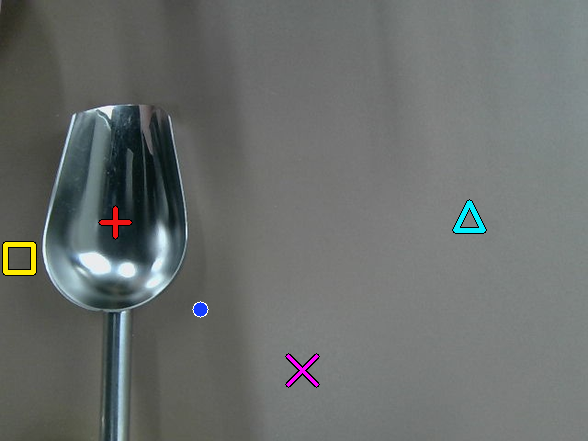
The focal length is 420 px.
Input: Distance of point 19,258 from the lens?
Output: 327 millimetres
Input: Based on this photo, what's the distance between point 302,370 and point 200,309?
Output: 92 millimetres
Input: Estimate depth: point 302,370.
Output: 331 millimetres
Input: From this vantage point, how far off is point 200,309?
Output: 328 millimetres
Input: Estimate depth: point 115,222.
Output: 295 millimetres
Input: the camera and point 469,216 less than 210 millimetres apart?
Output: nope
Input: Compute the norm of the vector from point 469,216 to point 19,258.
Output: 346 millimetres
